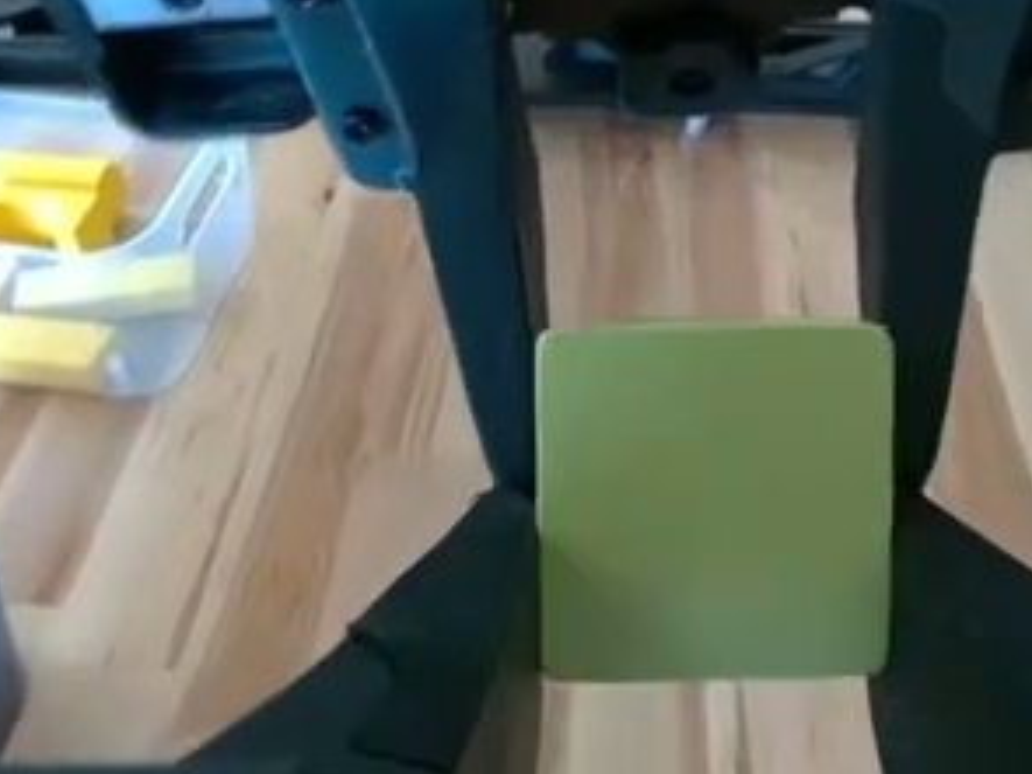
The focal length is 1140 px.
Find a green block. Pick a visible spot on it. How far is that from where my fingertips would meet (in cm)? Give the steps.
Where the fingertips would meet: at (704, 551), depth ~ 11.0 cm
Green block: at (711, 425), depth ~ 9.5 cm
Forward = object depth - fingertip depth = 9.5 - 11.0 = -1.5 cm
Right of the fingertips ~ -0.1 cm
Down from the fingertips ~ -1.3 cm
Total distance = sqrt(forward**2 + right**2 + down**2) = sqrt((-1.5)**2 + (-0.1)**2 + (-1.3)**2) = 2.0 cm
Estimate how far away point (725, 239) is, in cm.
54.1
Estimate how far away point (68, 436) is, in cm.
44.2
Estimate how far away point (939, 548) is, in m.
0.092
